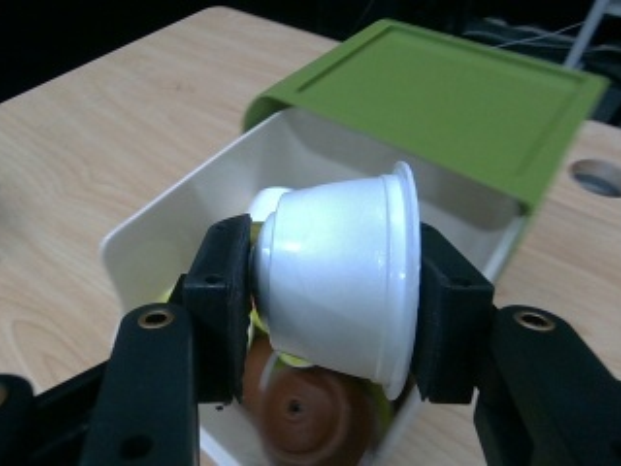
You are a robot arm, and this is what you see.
### As a diptych made by cutting this image in two, which panel shows the green lid, right or left?
right

### Measuring how far the white capsule cup is from the green lid, with the tape's end hooked on the green lid, which way does the tape run across the photo: right or left?
left

### If something moved straight from the lens to each object at the same pace, which trip, to the white capsule cup or the green lid, would be quicker?
the white capsule cup

### Would the green lid have a bigger row number than the white capsule cup in an image array where row 0 is the top?
no

### Going from the bottom of the image toward the top, which do you get to later: the brown capsule at column 299, row 408 or the green lid?
the green lid

